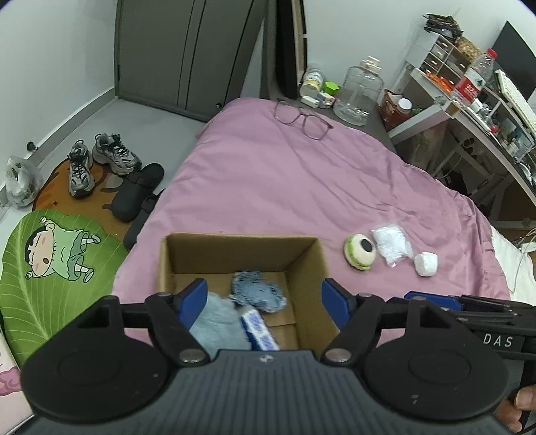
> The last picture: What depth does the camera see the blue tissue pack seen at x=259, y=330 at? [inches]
8.8 inches
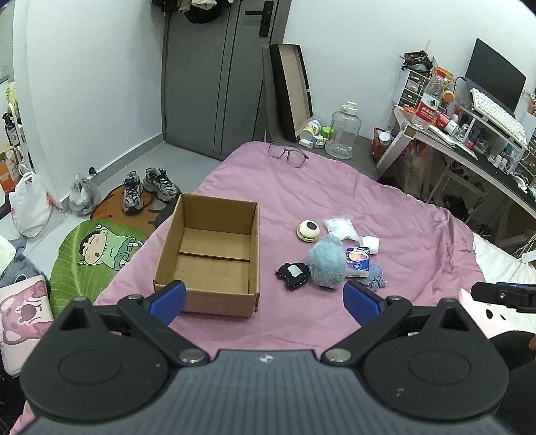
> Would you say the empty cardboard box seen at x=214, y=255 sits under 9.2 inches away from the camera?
no
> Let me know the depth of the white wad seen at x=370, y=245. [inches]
21.2 inches
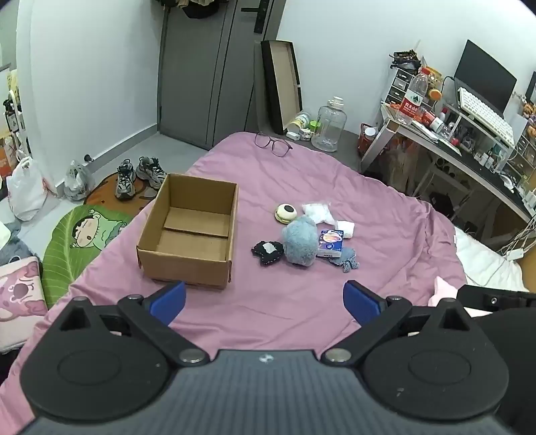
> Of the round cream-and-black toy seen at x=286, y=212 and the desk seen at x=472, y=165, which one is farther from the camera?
the desk
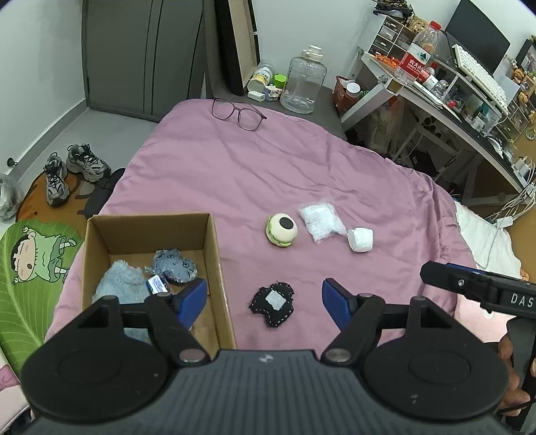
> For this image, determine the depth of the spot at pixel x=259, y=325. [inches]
12.9 inches
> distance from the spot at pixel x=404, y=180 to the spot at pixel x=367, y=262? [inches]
13.5 inches
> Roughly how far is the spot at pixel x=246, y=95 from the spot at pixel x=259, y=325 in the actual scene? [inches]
28.1 inches
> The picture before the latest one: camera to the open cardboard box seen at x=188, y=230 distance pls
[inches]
20.4 inches
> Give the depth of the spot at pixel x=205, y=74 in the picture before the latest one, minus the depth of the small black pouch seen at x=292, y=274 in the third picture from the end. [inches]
33.7 inches
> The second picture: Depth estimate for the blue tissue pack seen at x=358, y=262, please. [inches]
19.2 inches
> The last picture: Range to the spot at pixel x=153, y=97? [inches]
44.9 inches
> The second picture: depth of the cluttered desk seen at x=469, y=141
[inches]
28.4 inches
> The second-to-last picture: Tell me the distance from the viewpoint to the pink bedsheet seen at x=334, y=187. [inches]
29.6 inches
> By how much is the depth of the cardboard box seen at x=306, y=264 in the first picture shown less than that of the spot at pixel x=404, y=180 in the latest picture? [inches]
13.6 inches
